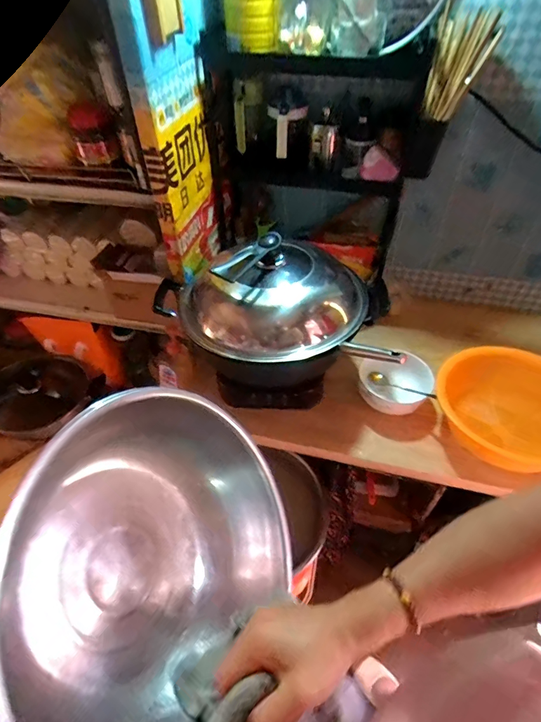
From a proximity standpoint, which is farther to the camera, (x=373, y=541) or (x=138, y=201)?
(x=373, y=541)

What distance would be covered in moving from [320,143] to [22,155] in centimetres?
62.2

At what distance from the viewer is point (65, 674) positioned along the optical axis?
0.31m

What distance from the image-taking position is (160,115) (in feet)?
2.27

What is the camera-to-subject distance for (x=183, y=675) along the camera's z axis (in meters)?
0.36

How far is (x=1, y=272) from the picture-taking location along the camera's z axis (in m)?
1.26

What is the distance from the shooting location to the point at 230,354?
0.72 m

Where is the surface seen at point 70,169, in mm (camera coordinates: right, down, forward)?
(-402, -386, 814)

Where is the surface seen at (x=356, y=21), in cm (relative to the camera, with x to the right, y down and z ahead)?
(16.9, -66.4, 79.1)

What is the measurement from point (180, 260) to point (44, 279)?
0.62 m

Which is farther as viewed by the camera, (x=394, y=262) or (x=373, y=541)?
(x=373, y=541)

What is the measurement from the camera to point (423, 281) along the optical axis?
1187 mm

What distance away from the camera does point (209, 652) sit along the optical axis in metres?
0.37

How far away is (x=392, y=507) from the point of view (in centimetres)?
131.4

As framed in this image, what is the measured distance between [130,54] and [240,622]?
0.77 metres

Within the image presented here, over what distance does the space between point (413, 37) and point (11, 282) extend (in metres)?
1.28

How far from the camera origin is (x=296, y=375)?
88.3 cm

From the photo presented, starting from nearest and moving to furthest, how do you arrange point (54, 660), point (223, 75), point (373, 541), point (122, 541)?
point (54, 660) → point (122, 541) → point (223, 75) → point (373, 541)

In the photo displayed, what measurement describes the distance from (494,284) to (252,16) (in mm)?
854

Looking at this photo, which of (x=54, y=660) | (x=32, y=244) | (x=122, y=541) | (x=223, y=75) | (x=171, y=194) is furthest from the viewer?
(x=32, y=244)

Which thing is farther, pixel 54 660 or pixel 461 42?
pixel 461 42

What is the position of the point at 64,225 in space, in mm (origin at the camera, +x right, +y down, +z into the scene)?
(-598, -392, 1172)

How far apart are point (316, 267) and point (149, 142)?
0.38 meters
